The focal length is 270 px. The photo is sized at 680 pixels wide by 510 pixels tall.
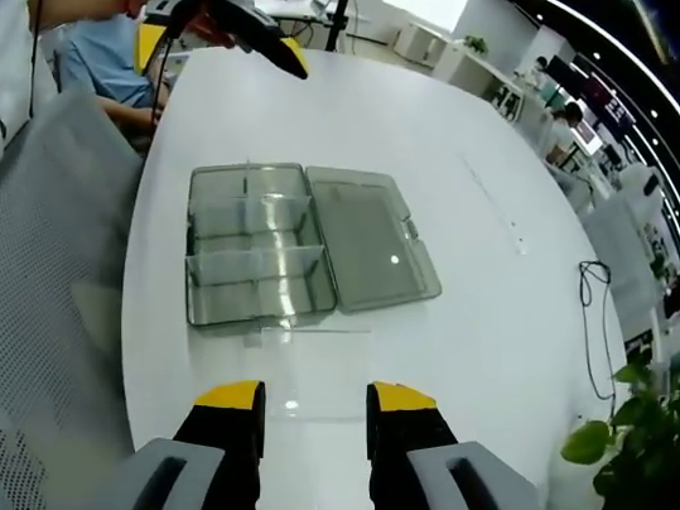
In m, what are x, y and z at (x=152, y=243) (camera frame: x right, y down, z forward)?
(-0.192, -0.014, 0.225)

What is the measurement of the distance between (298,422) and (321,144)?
356 mm

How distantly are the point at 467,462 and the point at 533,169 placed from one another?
938mm

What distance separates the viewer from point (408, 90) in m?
0.631

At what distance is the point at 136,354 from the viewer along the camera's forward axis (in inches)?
6.71

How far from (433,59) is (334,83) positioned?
4.697 m

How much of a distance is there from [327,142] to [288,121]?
7.5 cm

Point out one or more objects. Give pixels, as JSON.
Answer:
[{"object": "faint clear strip", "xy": [309, 335]}]

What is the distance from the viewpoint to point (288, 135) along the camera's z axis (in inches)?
14.41

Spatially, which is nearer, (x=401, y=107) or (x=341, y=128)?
(x=341, y=128)

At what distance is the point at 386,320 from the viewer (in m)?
0.261

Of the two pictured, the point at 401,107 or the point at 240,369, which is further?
the point at 401,107

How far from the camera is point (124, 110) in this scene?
542mm

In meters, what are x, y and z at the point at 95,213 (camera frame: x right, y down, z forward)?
(-0.261, -0.048, 0.195)

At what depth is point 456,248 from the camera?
34.7cm

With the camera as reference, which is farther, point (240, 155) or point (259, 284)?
point (240, 155)

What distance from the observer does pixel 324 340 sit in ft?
0.765

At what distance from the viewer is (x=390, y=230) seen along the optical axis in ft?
0.961
